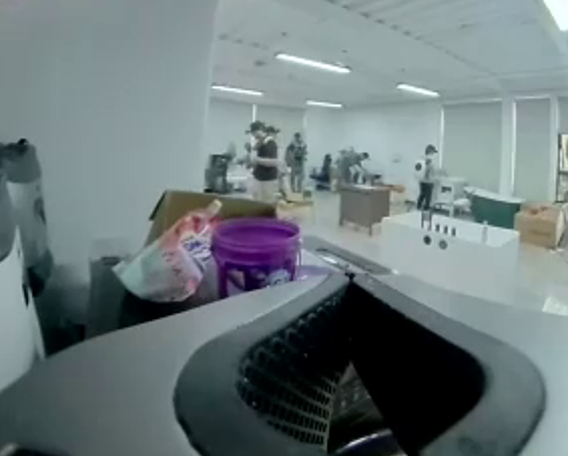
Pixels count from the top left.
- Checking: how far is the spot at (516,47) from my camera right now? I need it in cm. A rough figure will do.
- Around 261 cm.
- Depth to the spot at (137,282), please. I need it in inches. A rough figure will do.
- I'd estimate 24 in.
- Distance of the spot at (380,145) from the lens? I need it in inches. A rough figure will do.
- Estimated at 197 in.
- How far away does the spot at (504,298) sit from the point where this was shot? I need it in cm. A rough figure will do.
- I'd say 260 cm.
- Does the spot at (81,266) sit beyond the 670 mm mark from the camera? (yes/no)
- yes
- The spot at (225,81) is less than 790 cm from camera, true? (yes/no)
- yes
